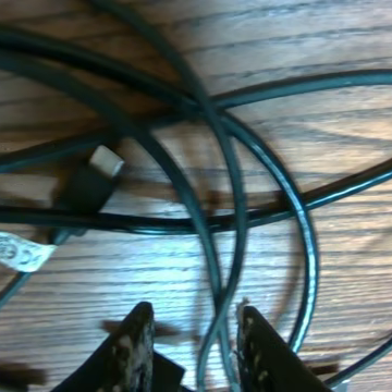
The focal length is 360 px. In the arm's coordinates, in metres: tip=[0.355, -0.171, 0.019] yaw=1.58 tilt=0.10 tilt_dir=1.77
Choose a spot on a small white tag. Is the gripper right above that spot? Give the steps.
Small white tag: pixel (12, 251)
Where the gripper would land: (189, 262)
Gap right in the image ≈ -0.051 m
Gap up in the image ≈ 0.015 m
Image right, in the arm's axes = (cos(yaw), sin(yaw)) = (cos(1.58), sin(1.58)) = (-0.009, 1.000)
Image up, in the arm's axes = (-sin(yaw), cos(yaw)) = (-1.000, -0.009)
Move = gap right · image right + gap up · image up = -0.051 · (-0.009, 1.000) + 0.015 · (-1.000, -0.009) = (-0.015, -0.051) m
Target = tip + move = (0.355, -0.171) + (-0.015, -0.051) = (0.340, -0.222) m
Length of the move = √((-0.015)² + (-0.051)²) = 0.053 m
Lined up (within 0.02 m)? 0.053 ≥ 0.02, so no
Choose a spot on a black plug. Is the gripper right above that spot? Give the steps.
Black plug: pixel (85, 189)
Where the gripper would land: (189, 262)
Gap right in the image ≈ -0.030 m
Gap up in the image ≈ 0.031 m
Image right, in the arm's axes = (cos(yaw), sin(yaw)) = (cos(1.58), sin(1.58)) = (-0.009, 1.000)
Image up, in the arm's axes = (-sin(yaw), cos(yaw)) = (-1.000, -0.009)
Move = gap right · image right + gap up · image up = -0.030 · (-0.009, 1.000) + 0.031 · (-1.000, -0.009) = (-0.031, -0.030) m
Target = tip + move = (0.355, -0.171) + (-0.031, -0.030) = (0.324, -0.201) m
Length of the move = √((-0.031)² + (-0.030)²) = 0.043 m
Lined up (within 0.02 m)? 0.043 ≥ 0.02, so no
